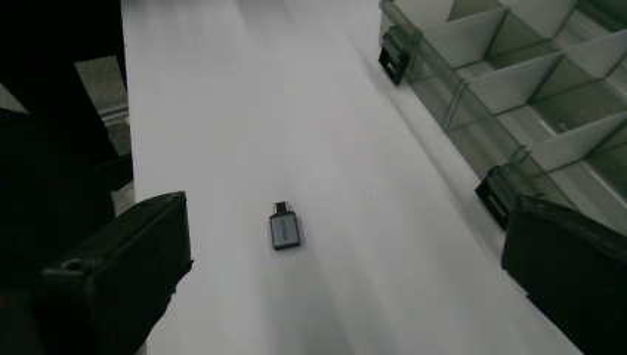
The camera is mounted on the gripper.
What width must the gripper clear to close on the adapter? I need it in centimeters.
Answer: 1.3 centimeters
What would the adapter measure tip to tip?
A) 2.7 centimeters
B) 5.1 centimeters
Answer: A)
